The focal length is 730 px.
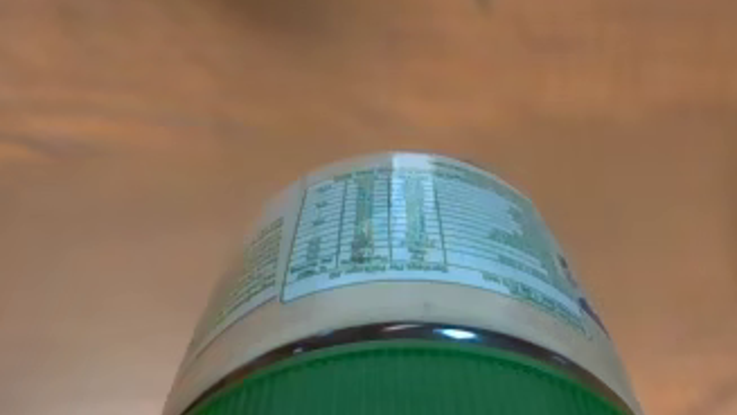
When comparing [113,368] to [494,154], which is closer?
[113,368]

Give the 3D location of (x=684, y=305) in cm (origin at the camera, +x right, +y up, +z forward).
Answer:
(20.3, -6.3, 46.1)

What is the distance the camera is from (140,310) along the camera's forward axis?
39.3cm

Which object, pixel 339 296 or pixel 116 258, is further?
pixel 116 258

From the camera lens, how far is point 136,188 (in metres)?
0.401

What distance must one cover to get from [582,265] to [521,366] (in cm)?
39.1

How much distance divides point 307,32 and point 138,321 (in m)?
0.188

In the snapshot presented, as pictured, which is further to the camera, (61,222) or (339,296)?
(61,222)

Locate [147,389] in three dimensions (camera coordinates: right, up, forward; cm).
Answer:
(-11.7, -9.7, 38.9)

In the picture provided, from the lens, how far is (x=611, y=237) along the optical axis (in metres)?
0.456

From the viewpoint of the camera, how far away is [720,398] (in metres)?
0.459

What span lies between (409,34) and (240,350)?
0.379m

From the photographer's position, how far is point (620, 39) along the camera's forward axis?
18.62 inches

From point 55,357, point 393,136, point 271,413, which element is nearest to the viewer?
point 271,413

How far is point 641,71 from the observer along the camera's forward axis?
1.554 feet

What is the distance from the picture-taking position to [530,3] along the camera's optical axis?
46.3 cm

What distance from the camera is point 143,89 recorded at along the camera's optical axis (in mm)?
408

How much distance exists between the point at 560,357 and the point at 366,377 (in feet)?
0.075

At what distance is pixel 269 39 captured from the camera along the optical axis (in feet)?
1.396

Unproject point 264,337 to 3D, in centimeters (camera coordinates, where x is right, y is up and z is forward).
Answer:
(-1.2, -1.5, 8.4)

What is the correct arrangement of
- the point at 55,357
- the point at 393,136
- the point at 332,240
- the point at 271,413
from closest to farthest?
the point at 271,413, the point at 332,240, the point at 55,357, the point at 393,136

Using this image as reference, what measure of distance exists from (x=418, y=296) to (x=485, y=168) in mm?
367

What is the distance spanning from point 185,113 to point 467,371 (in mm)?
361
